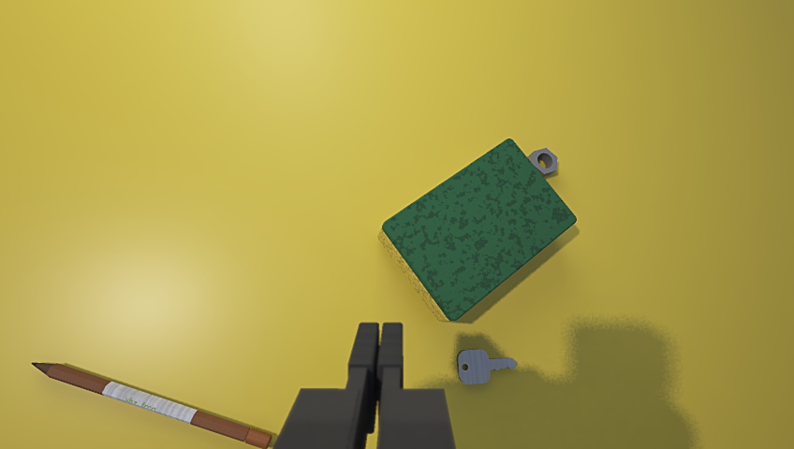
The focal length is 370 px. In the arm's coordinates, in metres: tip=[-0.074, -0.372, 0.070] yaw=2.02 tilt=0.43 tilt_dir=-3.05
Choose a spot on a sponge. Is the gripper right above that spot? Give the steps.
Sponge: at (475, 230)
Spot straight below the gripper: (363, 339)
Gap right in the image ≈ 0.065 m
Gap up in the image ≈ 0.065 m
Image right, in the arm's axes = (cos(yaw), sin(yaw)) = (cos(2.02), sin(2.02)) = (-0.434, 0.901)
Image up, in the arm's axes = (-sin(yaw), cos(yaw)) = (-0.901, -0.434)
Move = gap right × image right + gap up × image up = 0.065 × (-0.434, 0.901) + 0.065 × (-0.901, -0.434) = (-0.087, 0.030) m
Goal = tip + move = (-0.074, -0.372) + (-0.087, 0.030) = (-0.161, -0.342) m
Distance to move = √((-0.087)² + 0.030²) = 0.092 m
Lined up (within 0.02 m)? 0.092 ≥ 0.02, so no
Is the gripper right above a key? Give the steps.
Key: at (479, 366)
Spot straight below the gripper: (363, 339)
Gap right in the image ≈ 0.074 m
Gap up in the image ≈ -0.017 m
Image right, in the arm's axes = (cos(yaw), sin(yaw)) = (cos(2.02), sin(2.02)) = (-0.434, 0.901)
Image up, in the arm's axes = (-sin(yaw), cos(yaw)) = (-0.901, -0.434)
Move = gap right × image right + gap up × image up = 0.074 × (-0.434, 0.901) + (-0.017) × (-0.901, -0.434) = (-0.017, 0.074) m
Goal = tip + move = (-0.074, -0.372) + (-0.017, 0.074) = (-0.091, -0.298) m
Distance to move = √((-0.017)² + 0.074²) = 0.076 m
Lined up (within 0.02 m)? 0.076 ≥ 0.02, so no
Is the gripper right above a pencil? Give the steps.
Pencil: at (154, 404)
Spot straight below the gripper: (363, 339)
Gap right in the image ≈ -0.114 m
Gap up in the image ≈ -0.033 m
Image right, in the arm's axes = (cos(yaw), sin(yaw)) = (cos(2.02), sin(2.02)) = (-0.434, 0.901)
Image up, in the arm's axes = (-sin(yaw), cos(yaw)) = (-0.901, -0.434)
Move = gap right × image right + gap up × image up = -0.114 × (-0.434, 0.901) + (-0.033) × (-0.901, -0.434) = (0.079, -0.088) m
Goal = tip + move = (-0.074, -0.372) + (0.079, -0.088) = (0.005, -0.460) m
Distance to move = √(0.079² + (-0.088)²) = 0.118 m
Lined up (within 0.02 m)? 0.118 ≥ 0.02, so no
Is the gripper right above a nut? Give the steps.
Nut: at (547, 160)
Spot straight below the gripper: (363, 339)
Gap right in the image ≈ 0.138 m
Gap up in the image ≈ 0.131 m
Image right, in the arm's axes = (cos(yaw), sin(yaw)) = (cos(2.02), sin(2.02)) = (-0.434, 0.901)
Image up, in the arm's axes = (-sin(yaw), cos(yaw)) = (-0.901, -0.434)
Move = gap right × image right + gap up × image up = 0.138 × (-0.434, 0.901) + 0.131 × (-0.901, -0.434) = (-0.178, 0.067) m
Goal = tip + move = (-0.074, -0.372) + (-0.178, 0.067) = (-0.252, -0.305) m
Distance to move = √((-0.178)² + 0.067²) = 0.190 m
Lined up (within 0.02 m)? 0.190 ≥ 0.02, so no
